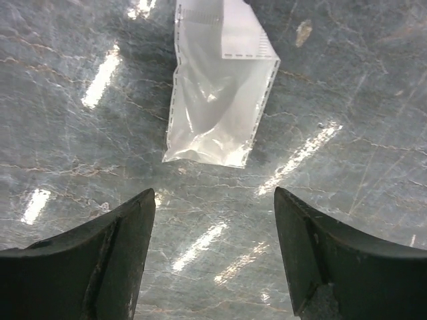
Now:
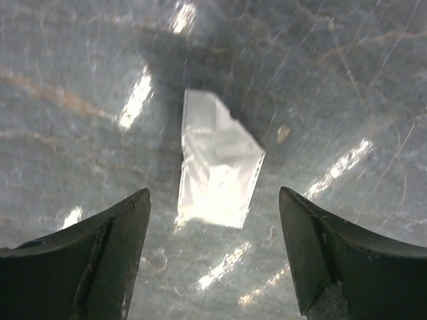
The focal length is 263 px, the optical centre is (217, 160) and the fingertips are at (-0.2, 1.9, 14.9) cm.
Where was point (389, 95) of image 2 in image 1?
out of view
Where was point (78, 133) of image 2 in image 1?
[25, 25]
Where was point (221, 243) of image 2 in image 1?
[218, 189]
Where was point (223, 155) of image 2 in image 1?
[227, 64]
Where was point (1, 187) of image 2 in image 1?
out of view
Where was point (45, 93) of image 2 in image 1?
out of view
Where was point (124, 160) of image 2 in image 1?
[94, 70]
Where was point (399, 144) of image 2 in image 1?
out of view
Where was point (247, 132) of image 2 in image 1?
[260, 27]
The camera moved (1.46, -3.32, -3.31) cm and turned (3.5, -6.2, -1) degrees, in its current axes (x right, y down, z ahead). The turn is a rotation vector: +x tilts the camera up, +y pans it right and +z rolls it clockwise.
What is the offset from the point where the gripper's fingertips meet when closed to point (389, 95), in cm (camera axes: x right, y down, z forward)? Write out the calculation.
In image 1: out of view, so can't triangulate
Depth ≈ 13.2 cm
Right of the camera ≈ 8.8 cm
Down from the camera ≈ -3.3 cm
Offset = (right, down, depth) − fingertips = (8.8, -3.3, 13.2) − (-0.2, 1.9, 14.9) = (9.0, -5.2, -1.7) cm
Between the fingers? no
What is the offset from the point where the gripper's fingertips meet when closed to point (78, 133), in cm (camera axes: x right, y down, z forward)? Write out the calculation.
In image 1: (25, 25)
Lens distortion: small
Without the rotation = (25, 25) rotated by (-3.5, 6.2, 1) degrees = (72, 50)
Parallax in y = 50 − 133 = -83 px
Pixels from centre = 50 − 160 = -110 px
Depth = (focal length × move down − pixels from centre × move ahead) / parallax = (263 × (-3.32) − (-110) × (-3.31)) / (-83) = (-873.16 − 364.1) / (-83) = -1237.26 / (-83) = 14.9 cm
Right of the camera = (x − centre x) × depth / focal length = (78 − 217) × 14.9 / 263 = -7.9 cm
Down from the camera = (y − centre y) × depth / focal length = (133 − 160) × 14.9 / 263 = -1.5 cm
Offset = (right, down, depth) − fingertips = (-7.9, -1.5, 14.9) − (-0.2, 1.9, 14.9) = (-7.7, -3.4, 0.0) cm
Between the fingers? no
